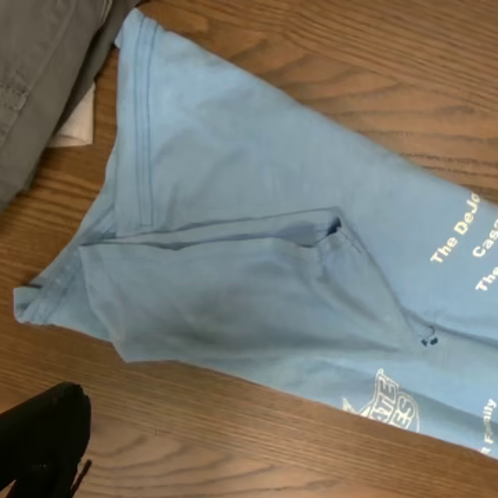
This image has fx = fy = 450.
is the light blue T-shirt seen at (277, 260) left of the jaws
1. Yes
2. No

1. Yes

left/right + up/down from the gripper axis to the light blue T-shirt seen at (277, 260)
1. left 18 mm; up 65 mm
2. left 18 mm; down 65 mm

2. left 18 mm; down 65 mm

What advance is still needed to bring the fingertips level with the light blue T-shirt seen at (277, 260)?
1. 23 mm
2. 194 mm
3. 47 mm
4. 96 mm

2. 194 mm

